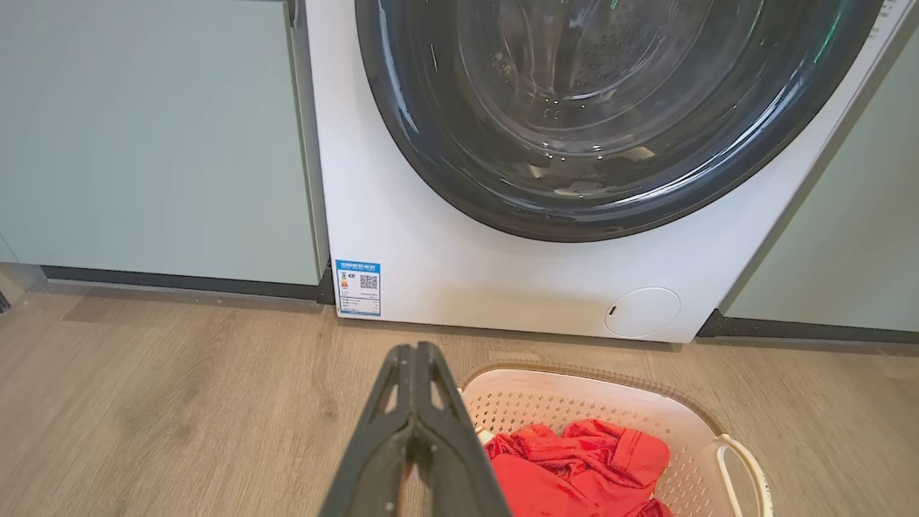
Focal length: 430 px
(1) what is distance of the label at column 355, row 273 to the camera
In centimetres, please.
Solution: Looks like 65.6 centimetres.
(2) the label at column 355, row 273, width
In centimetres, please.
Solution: My estimate is 6.8 centimetres.
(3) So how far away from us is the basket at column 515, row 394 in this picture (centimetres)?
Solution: The depth is 52.5 centimetres.
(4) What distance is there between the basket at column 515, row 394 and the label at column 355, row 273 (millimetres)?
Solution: They're about 297 millimetres apart.
